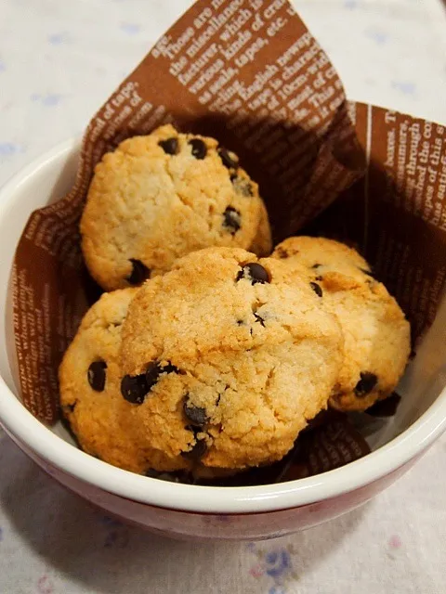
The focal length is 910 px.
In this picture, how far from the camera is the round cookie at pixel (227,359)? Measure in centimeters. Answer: 20.1
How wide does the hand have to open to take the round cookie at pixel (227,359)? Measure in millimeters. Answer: 55
